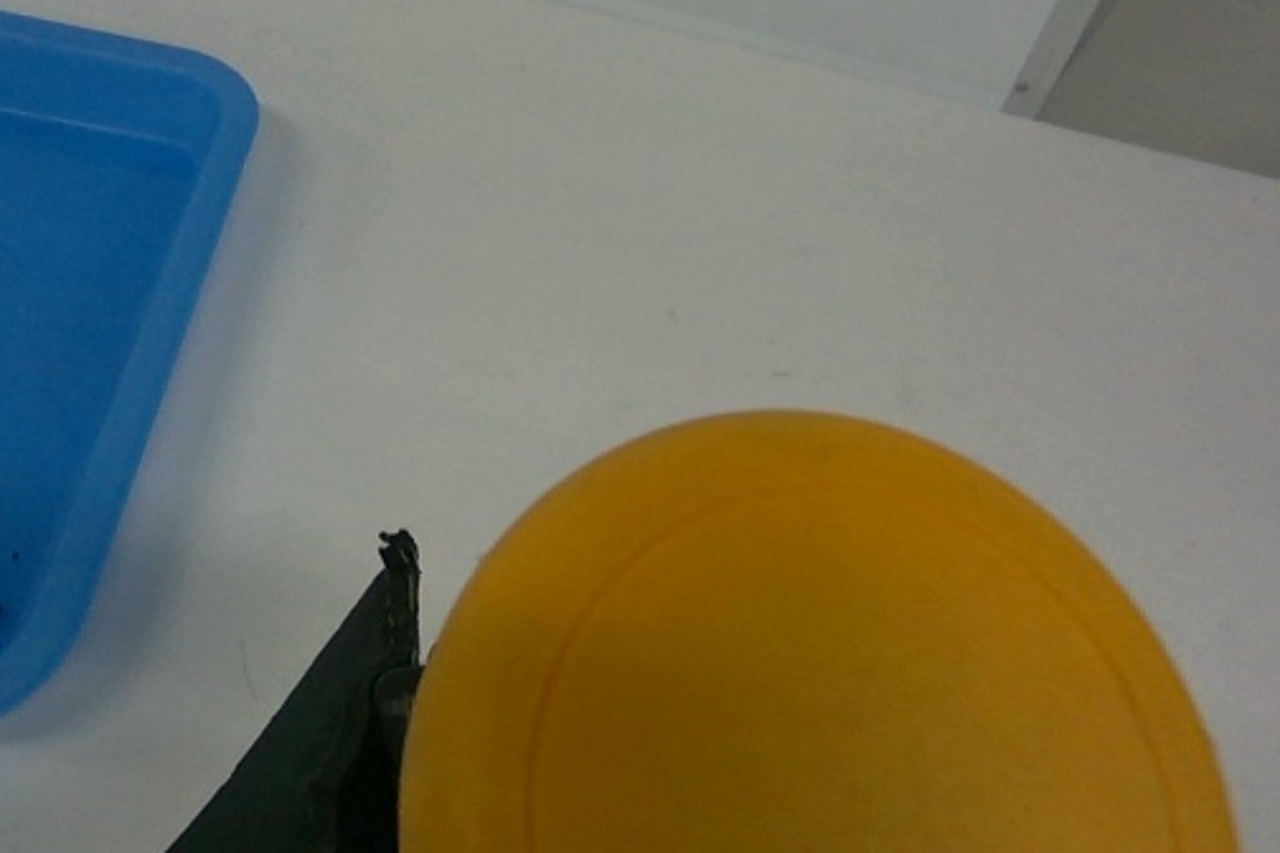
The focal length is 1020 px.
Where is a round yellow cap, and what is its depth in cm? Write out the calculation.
Location: (786, 691)
Opposite edges: (422, 687), (1182, 687)
Size in the image = 1182 - 422 = 760 px
Real size ≈ 4.9 cm
Depth = focal length * real size / size in the image = 1020 * 4.9 / 760 = 6.6 cm
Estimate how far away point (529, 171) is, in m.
0.42
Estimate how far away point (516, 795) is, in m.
0.06
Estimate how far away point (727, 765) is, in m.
0.06
